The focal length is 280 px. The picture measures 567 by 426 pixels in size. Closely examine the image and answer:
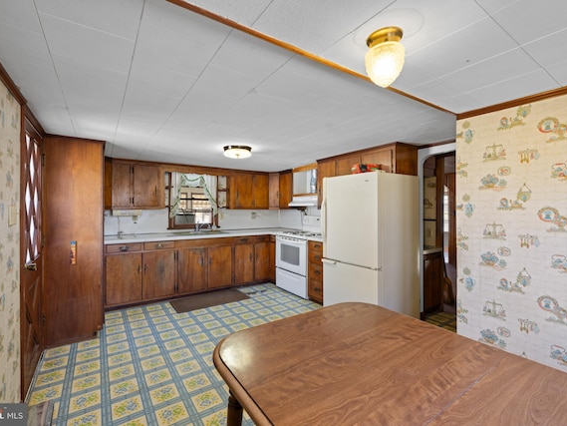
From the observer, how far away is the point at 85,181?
2.78m

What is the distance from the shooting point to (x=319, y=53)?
4.17 ft

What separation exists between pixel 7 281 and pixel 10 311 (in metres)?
0.19

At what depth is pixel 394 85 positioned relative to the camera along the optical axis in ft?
5.37

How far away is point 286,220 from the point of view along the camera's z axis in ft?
18.9

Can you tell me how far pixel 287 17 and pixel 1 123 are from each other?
5.37ft

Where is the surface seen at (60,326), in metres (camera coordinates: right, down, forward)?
(-2.24, 1.14, 2.72)

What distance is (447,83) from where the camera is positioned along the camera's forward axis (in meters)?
1.61

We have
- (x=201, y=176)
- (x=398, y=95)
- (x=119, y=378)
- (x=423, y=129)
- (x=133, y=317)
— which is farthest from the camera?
(x=201, y=176)

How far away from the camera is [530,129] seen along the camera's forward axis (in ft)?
5.99

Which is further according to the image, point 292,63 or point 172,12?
point 292,63

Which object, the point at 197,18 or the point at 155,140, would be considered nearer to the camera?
the point at 197,18

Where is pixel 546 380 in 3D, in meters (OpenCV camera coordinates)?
(0.87, 0.56, 0.94)

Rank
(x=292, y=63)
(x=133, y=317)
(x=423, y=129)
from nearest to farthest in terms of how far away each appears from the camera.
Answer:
(x=292, y=63), (x=423, y=129), (x=133, y=317)

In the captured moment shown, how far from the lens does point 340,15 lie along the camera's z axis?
1.02m

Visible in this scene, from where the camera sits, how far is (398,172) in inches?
126

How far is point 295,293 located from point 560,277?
10.1ft

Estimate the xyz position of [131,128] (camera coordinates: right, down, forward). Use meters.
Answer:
(-1.44, -0.80, 2.56)

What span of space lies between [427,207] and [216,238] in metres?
3.10

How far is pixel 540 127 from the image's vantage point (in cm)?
179

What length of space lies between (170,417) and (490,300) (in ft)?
7.71

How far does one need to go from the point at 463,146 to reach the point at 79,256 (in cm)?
365

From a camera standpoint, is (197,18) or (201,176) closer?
(197,18)
